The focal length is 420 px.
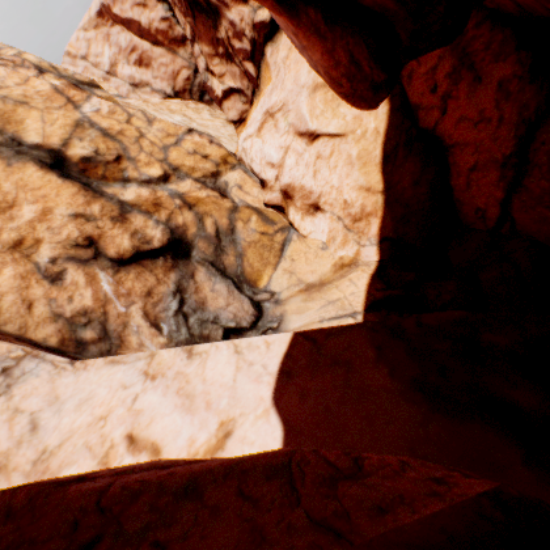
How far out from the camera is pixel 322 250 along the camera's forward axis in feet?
53.9

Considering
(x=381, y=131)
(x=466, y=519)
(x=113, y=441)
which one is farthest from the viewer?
(x=381, y=131)

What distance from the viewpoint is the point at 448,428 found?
14.3 feet

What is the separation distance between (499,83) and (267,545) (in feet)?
45.3

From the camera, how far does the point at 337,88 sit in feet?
22.8

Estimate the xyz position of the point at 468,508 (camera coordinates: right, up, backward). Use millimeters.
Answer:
(654, -778, -1498)

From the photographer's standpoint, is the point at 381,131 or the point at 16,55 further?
the point at 16,55

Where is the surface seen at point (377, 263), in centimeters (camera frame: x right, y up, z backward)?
(377, 47, -1530)

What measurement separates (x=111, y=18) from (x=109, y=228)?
83.3 feet

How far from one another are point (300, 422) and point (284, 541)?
3712mm

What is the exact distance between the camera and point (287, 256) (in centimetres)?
1695

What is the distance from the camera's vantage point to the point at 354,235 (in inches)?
620

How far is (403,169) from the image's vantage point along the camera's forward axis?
14.8 m

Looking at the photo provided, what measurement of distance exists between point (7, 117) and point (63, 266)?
20.6 feet

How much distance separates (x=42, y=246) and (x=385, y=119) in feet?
41.5

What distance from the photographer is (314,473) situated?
1832mm

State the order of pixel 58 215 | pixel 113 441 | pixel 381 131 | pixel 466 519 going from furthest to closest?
1. pixel 381 131
2. pixel 58 215
3. pixel 113 441
4. pixel 466 519

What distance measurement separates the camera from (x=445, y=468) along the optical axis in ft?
7.04

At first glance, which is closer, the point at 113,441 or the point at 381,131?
the point at 113,441

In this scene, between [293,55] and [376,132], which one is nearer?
[376,132]

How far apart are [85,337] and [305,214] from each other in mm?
9115

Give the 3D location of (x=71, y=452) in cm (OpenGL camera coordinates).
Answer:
(-303, -260, -657)

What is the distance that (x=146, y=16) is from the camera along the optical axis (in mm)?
27908
